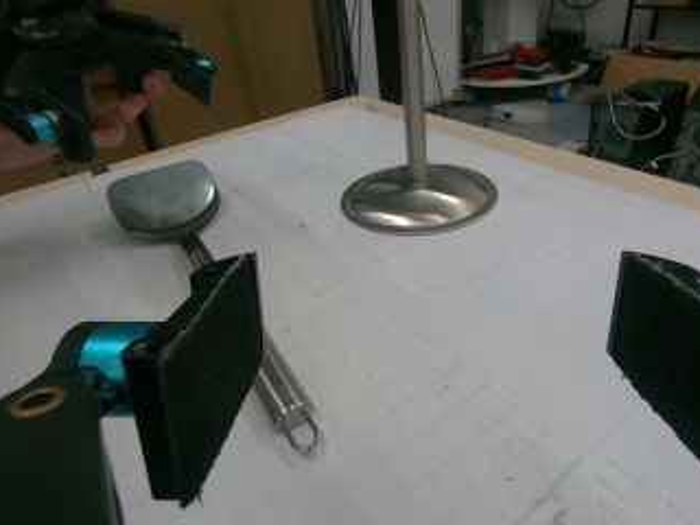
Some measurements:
Quick check: how far is the spot at pixel 644,152 from the rounded blade located at 162,200 (mm)?
1647 millimetres or so.

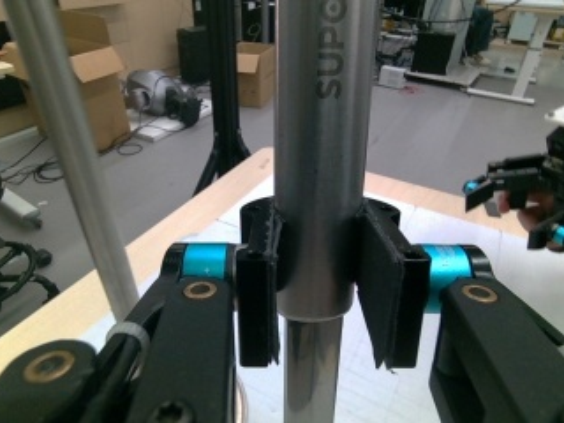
Quick check: how far is the spot at pixel 145,224 from the handle located at 323,159 (mm)?
1619 millimetres or so.

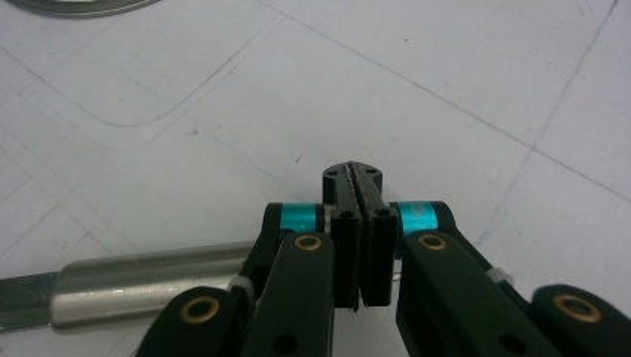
Quick check: how far is the thick steel handle located at 149,286 from the spot at pixel 194,18 (mm)?
133 millimetres or so.

